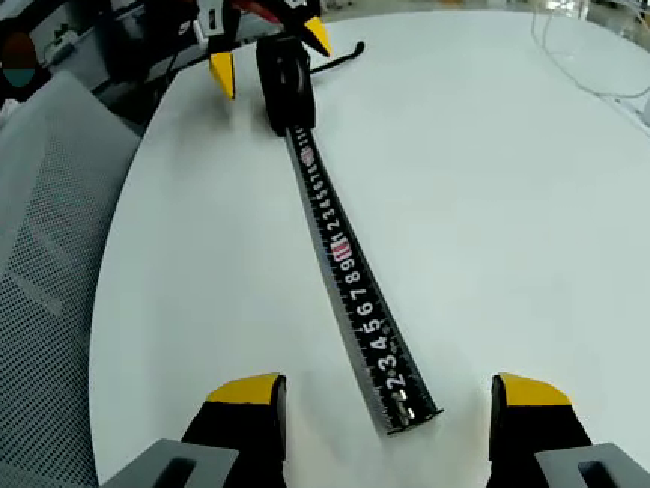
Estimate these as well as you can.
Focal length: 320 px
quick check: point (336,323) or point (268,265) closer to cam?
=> Point (336,323)
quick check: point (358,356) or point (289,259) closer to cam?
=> Point (358,356)
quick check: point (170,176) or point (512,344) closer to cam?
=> Point (512,344)
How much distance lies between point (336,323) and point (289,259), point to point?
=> 5.2 centimetres
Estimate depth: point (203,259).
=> 21.0 centimetres
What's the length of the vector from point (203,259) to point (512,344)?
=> 19.6 centimetres
